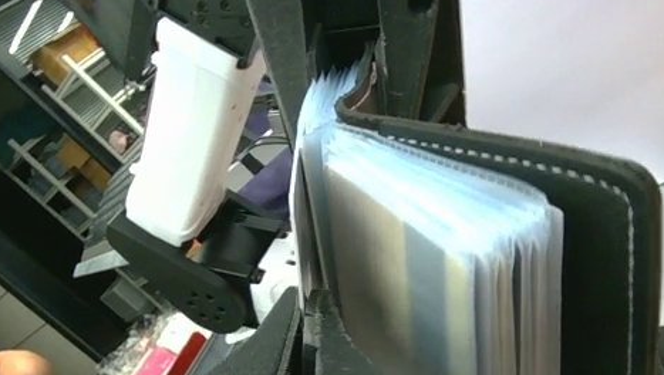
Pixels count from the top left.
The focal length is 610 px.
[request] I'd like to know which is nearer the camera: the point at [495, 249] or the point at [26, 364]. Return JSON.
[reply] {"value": "point at [495, 249]"}
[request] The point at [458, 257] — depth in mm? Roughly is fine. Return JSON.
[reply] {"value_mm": 103}
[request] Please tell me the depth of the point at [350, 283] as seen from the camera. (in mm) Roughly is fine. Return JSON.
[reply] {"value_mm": 139}
